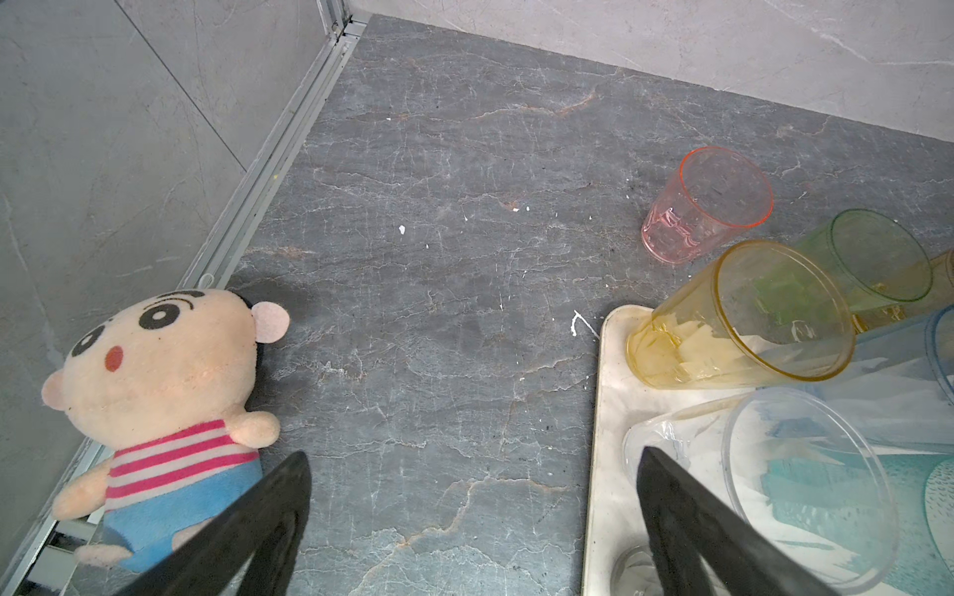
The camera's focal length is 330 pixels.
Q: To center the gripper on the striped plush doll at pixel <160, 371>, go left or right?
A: Left
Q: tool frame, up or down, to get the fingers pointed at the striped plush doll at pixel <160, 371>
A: Down
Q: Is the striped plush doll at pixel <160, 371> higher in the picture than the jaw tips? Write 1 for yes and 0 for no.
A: 1
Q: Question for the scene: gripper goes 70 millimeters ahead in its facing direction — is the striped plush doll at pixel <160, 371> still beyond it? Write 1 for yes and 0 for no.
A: 1
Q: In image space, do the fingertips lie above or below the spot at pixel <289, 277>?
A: Below
